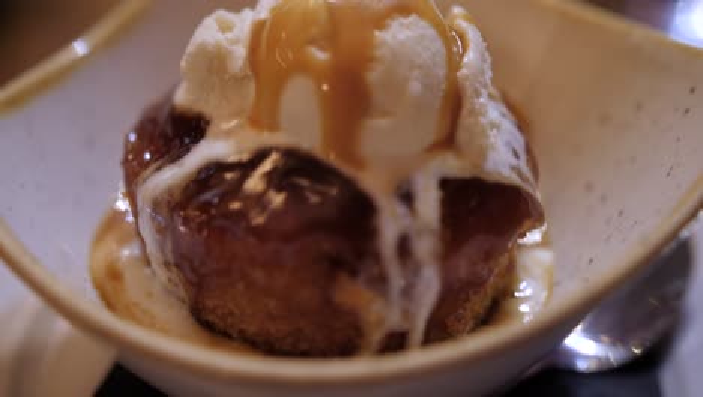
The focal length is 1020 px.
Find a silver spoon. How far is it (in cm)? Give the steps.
Location: (628, 319)
Edges: (529, 373), (691, 265)
Span in the image = √((691 − 529)² + (373 − 265)²) = 195 px
Actual span ≈ 4.8 cm
Depth = focal length × actual span / span in the image = 1020 × 4.8 / 195 = 25.1 cm
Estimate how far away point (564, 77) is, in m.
0.28
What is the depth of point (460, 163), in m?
0.22
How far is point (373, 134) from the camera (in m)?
0.21
